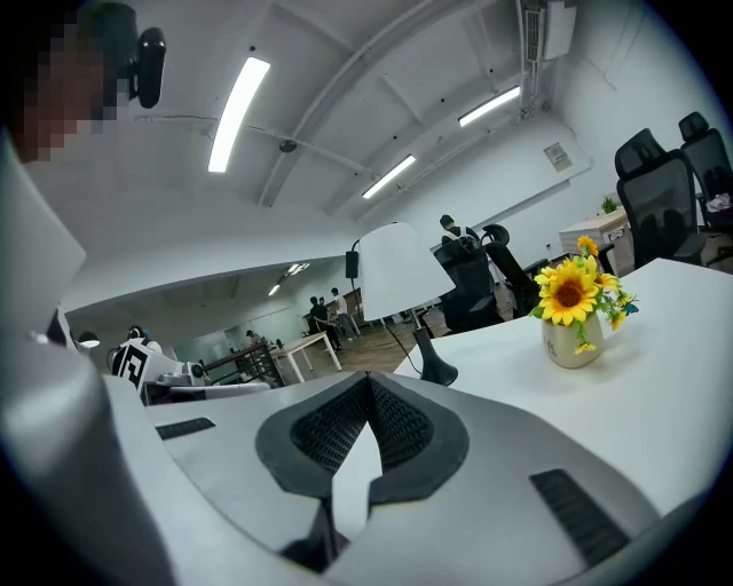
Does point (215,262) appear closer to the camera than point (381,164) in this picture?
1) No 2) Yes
2)

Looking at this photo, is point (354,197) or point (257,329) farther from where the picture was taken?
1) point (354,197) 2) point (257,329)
2)

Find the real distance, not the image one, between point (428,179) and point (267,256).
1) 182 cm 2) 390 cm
2)

